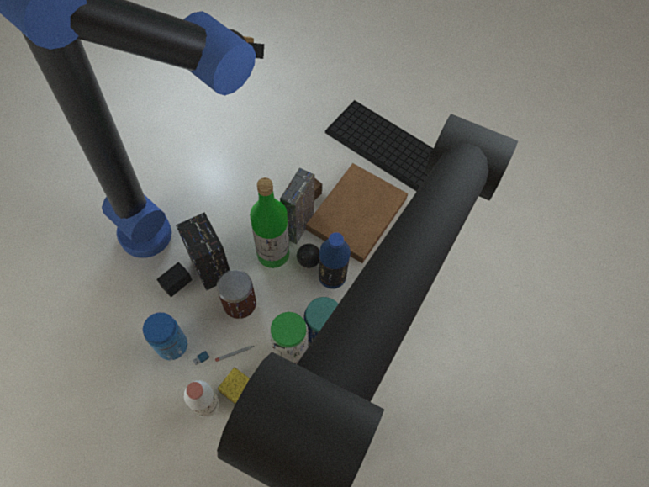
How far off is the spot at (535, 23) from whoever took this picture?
The spot at (535, 23) has a depth from the camera of 6 feet.
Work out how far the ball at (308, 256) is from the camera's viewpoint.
From the viewpoint of this photo, the ball at (308, 256) is 4 feet away.
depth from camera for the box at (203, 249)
From the viewpoint of this photo, the box at (203, 249) is 4 feet away.
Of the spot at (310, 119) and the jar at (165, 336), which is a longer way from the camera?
Seen from the camera, of the spot at (310, 119) and the jar at (165, 336) the further one is the spot at (310, 119).
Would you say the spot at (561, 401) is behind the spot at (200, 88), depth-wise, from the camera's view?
no
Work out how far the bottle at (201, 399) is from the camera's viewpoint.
From where the picture was taken, the bottle at (201, 399) is about 4 feet away.
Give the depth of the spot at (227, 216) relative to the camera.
The spot at (227, 216) lies at roughly 5 feet from the camera.
